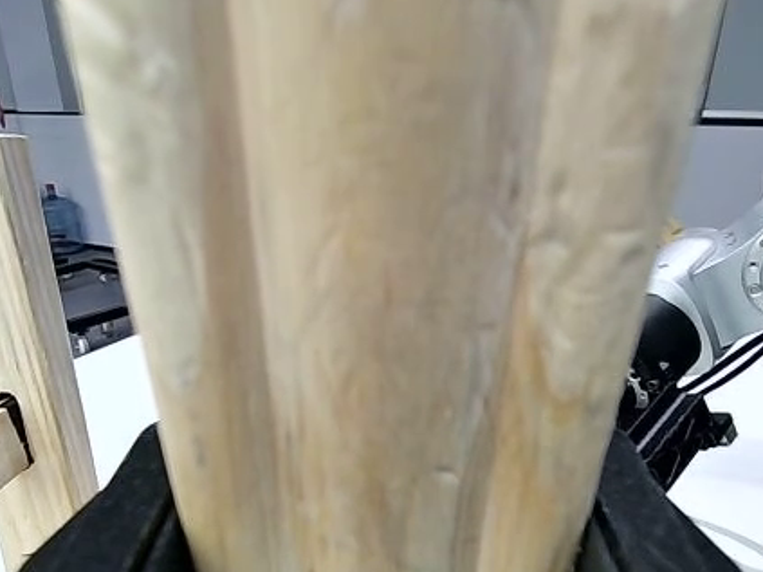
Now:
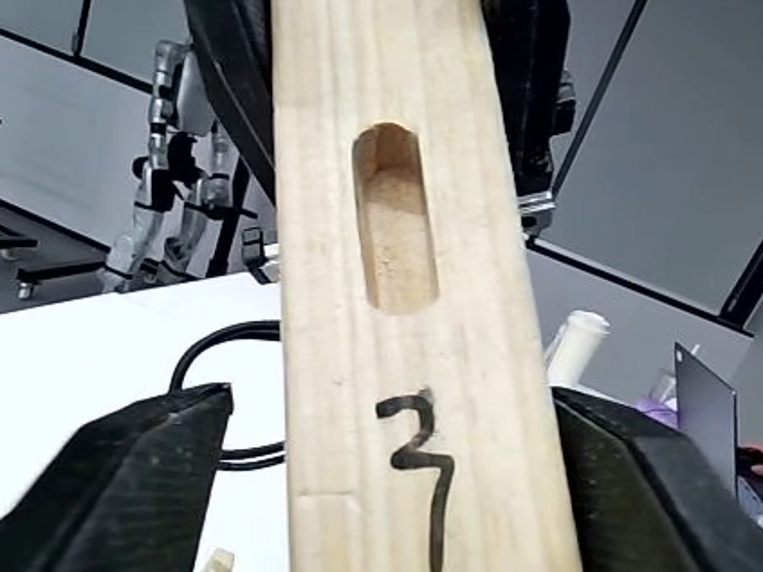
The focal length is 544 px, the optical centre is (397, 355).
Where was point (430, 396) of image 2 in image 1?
moved
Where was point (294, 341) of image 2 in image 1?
moved
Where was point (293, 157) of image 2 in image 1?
moved
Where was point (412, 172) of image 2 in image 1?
moved
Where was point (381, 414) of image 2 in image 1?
moved
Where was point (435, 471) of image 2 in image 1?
moved
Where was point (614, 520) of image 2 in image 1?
on the gripper
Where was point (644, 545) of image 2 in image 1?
on the gripper
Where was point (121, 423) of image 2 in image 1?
on the gripper
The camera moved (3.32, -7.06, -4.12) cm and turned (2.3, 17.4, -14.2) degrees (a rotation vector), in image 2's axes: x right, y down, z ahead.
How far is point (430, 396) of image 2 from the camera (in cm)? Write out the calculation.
Match in image 1: it moved, so can't triangulate
Depth by eye ~ 7.7 cm
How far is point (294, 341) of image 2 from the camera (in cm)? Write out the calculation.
Match in image 1: it moved, so can't triangulate
Depth by eye ~ 7.8 cm
